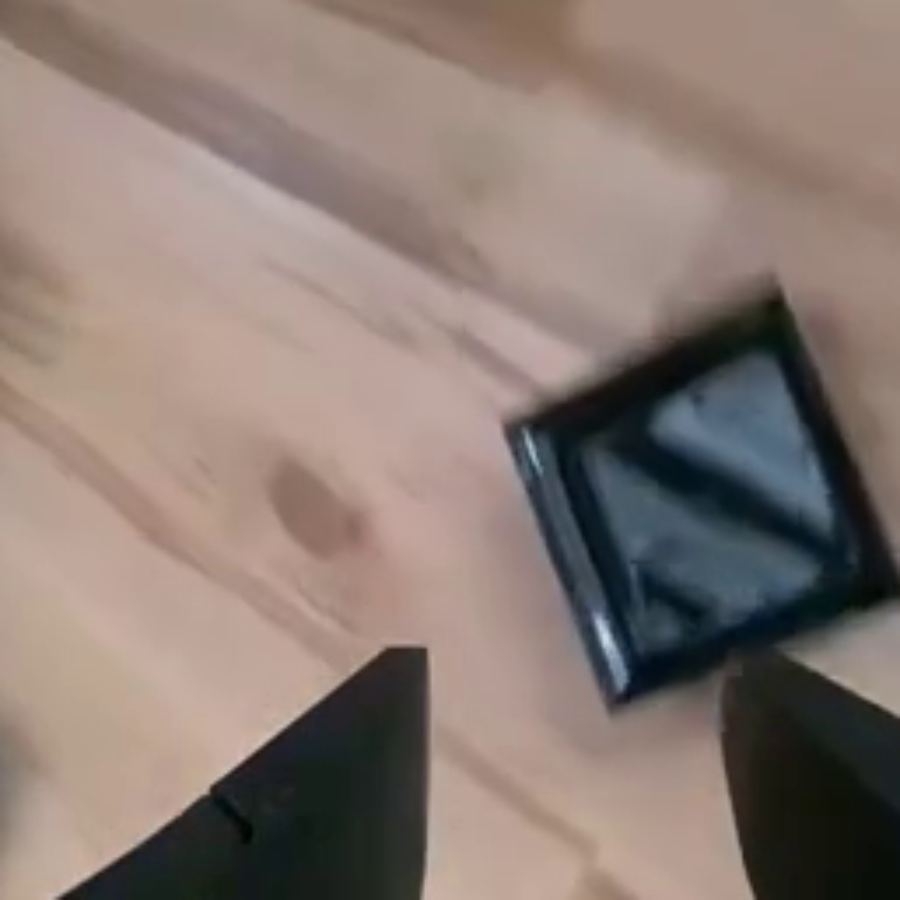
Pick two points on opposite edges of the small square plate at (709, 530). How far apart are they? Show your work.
True size ≈ 6.1 cm
Opposite edges: (550, 556), (843, 439)
Size in pixels = √((843 − 550)² + (556 − 439)²) = 315 px
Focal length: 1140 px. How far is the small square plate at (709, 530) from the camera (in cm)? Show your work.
Distance = focal length × true size / size in pixels = 1140 × 6.1 / 315 = 22.1 cm
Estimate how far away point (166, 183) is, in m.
0.303
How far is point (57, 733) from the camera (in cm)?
32.2
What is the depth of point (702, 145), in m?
0.229
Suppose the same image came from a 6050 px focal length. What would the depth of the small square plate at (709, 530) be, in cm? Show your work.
Distance = focal length × true size / size in pixels = 6050 × 6.1 / 315 = 117.2 cm
